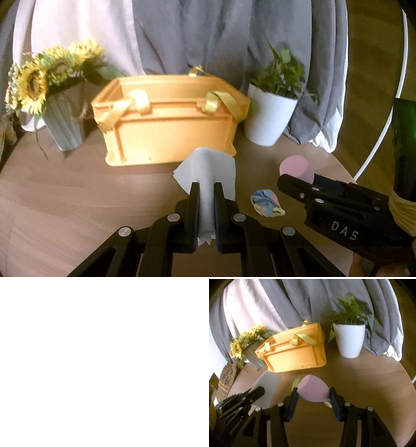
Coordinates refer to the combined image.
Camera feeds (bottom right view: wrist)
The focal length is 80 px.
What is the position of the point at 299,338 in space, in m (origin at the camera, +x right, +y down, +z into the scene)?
(-0.045, -0.091, 0.235)

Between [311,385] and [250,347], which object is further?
[250,347]

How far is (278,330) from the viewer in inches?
17.11

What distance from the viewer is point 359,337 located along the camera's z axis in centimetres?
24.8

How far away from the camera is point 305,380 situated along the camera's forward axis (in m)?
0.105

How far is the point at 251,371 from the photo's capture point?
444mm

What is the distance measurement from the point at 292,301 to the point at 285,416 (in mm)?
465

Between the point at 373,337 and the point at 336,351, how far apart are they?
0.224 metres

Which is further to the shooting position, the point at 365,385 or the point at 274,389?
the point at 365,385

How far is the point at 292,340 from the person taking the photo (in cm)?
23.4

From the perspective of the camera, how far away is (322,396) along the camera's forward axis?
9.8 centimetres

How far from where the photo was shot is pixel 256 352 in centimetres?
27.4

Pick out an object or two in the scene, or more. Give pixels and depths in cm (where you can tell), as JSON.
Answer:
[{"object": "pink egg-shaped sponge", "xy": [313, 390], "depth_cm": 9.7}, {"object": "round wooden table", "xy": [370, 382], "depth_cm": 21.8}, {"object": "green soft toy", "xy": [295, 382]}]

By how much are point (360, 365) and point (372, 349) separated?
0.460 feet

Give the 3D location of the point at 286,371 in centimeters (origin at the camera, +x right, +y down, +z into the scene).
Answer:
(-12.4, 1.9, 34.9)

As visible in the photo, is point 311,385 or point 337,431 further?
point 337,431

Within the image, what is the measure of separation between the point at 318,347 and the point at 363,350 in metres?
0.253

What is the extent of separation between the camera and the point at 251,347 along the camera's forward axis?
33.6 cm
